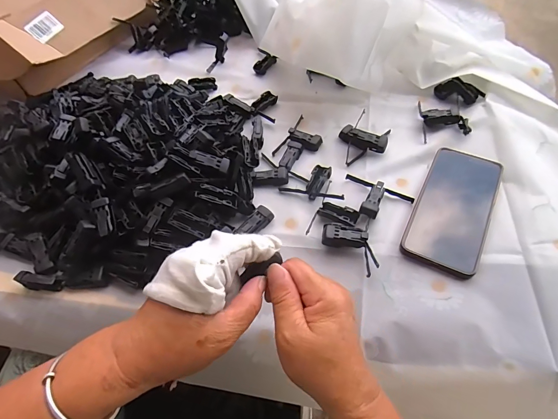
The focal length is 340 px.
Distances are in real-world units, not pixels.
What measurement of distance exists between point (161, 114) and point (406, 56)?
0.364 metres

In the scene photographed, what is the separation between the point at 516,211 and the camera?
379mm

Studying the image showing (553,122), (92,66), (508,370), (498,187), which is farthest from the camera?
(92,66)

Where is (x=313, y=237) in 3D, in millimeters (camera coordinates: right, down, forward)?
(40, 32, 388)

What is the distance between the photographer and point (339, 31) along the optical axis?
1.402 ft

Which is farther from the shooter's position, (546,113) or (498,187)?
(546,113)

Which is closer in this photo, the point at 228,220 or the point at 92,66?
the point at 228,220

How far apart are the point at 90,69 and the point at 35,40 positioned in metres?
0.092

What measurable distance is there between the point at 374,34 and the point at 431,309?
0.345m

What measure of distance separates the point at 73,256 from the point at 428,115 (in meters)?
0.474

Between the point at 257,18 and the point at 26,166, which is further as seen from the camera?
the point at 257,18

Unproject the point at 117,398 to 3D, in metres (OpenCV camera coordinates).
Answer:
(-0.105, 0.123, 0.219)

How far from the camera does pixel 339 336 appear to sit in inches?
9.13

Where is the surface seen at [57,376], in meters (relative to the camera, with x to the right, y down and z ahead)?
(-0.146, 0.110, 0.221)

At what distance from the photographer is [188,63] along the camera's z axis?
0.592 metres

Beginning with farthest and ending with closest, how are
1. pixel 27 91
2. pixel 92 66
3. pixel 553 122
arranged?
1. pixel 92 66
2. pixel 27 91
3. pixel 553 122

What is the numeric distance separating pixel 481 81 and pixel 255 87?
33.8 cm

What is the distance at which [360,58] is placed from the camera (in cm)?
44.8

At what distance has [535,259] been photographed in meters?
0.344

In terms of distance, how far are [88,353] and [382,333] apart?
9.81 inches

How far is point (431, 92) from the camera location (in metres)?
0.505

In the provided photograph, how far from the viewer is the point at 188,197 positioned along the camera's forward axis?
38.4 cm

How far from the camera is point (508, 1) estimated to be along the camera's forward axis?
154.6 cm
